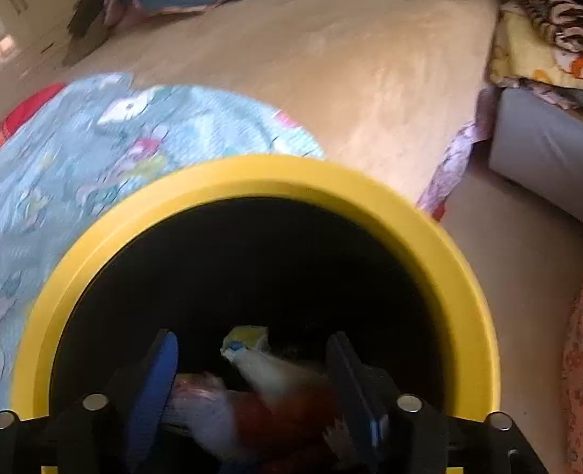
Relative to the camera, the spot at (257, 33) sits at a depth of 0.51 m.
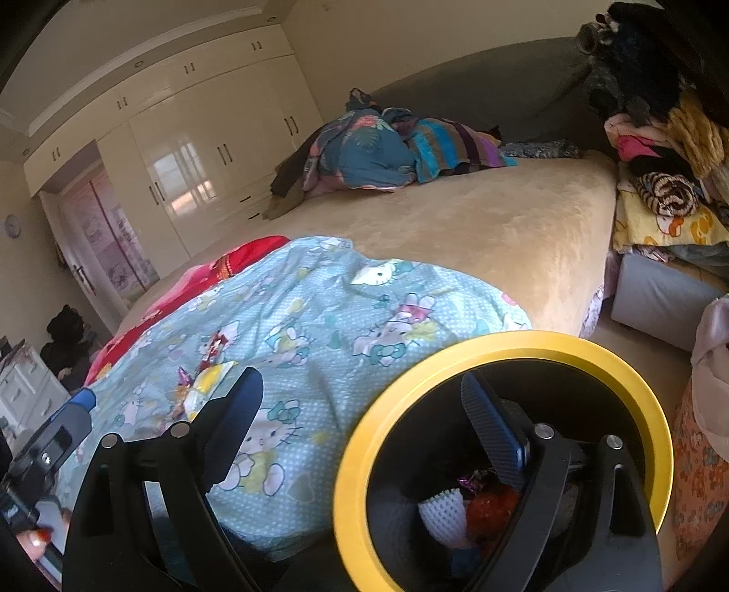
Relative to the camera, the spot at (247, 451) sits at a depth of 0.26 m.
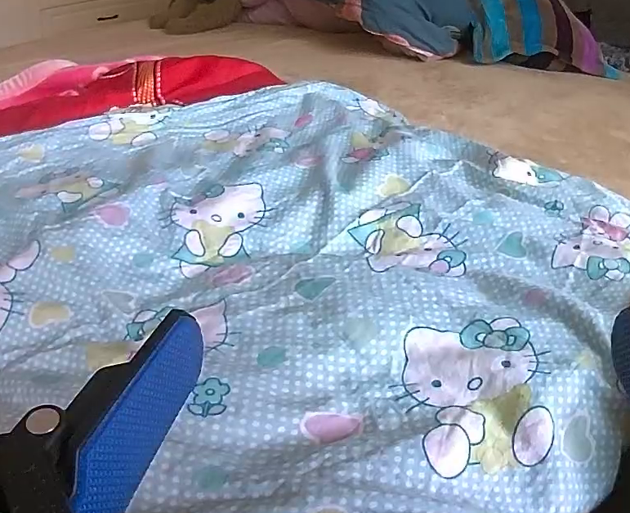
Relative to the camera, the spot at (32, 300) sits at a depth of 0.33 m.
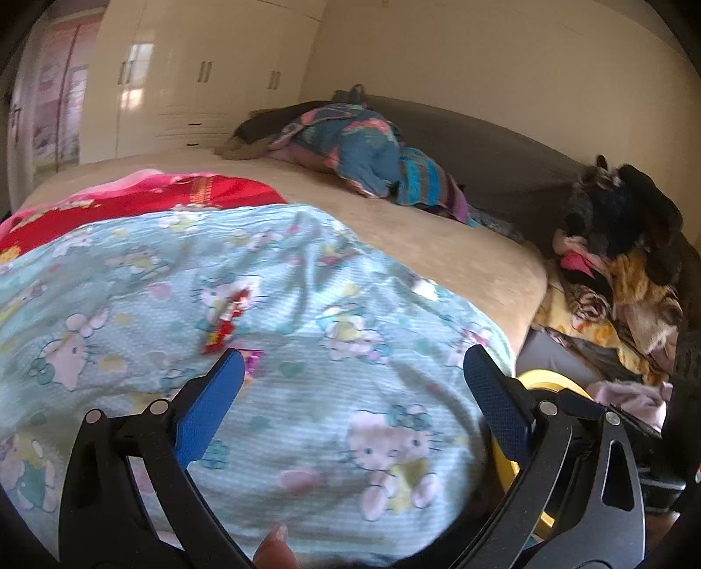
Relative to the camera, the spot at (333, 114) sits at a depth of 1.17 m.
